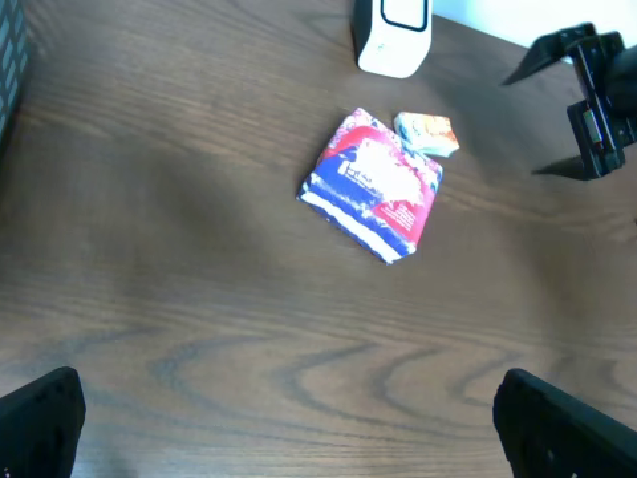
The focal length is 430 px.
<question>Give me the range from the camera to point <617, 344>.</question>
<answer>~60.4 cm</answer>
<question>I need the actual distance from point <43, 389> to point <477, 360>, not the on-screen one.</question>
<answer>~49.2 cm</answer>
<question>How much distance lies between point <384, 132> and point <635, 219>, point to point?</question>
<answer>~50.5 cm</answer>
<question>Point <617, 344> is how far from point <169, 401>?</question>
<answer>~58.3 cm</answer>
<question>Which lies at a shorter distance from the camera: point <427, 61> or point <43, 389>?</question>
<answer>point <43, 389></answer>
